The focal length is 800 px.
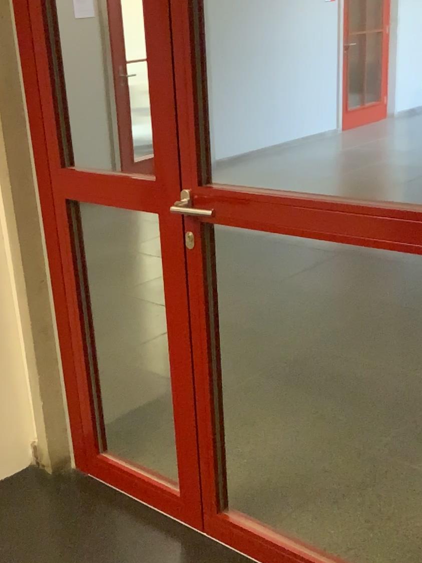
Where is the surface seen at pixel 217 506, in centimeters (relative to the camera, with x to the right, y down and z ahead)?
(2, 72, 254)

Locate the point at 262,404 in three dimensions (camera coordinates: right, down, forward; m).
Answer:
(0.21, 0.50, 3.24)

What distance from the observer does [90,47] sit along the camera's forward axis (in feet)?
9.03

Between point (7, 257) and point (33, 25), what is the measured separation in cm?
74

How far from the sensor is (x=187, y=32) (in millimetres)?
1944

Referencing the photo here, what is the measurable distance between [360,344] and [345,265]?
45.7 inches

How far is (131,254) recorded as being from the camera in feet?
10.3

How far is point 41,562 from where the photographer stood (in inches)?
91.8

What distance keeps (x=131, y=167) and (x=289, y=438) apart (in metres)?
1.15

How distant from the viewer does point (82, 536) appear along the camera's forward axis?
8.06ft

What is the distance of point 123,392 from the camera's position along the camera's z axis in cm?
327

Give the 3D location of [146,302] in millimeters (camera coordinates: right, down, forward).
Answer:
(-262, 87, 3222)

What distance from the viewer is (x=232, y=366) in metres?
3.60

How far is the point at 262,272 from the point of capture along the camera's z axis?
15.7 ft

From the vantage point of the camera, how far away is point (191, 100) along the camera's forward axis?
2.00 meters
